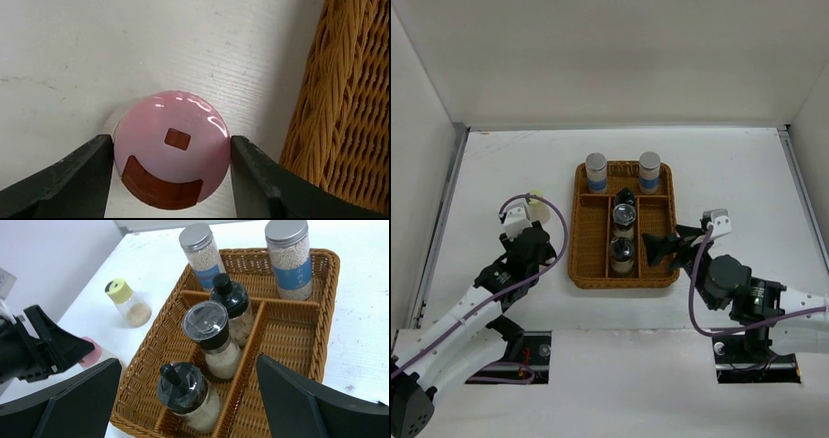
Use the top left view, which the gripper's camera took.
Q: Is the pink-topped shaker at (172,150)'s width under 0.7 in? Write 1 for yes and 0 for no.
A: 0
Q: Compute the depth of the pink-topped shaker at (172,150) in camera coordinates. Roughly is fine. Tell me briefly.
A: The camera is 5 in from the pink-topped shaker at (172,150).
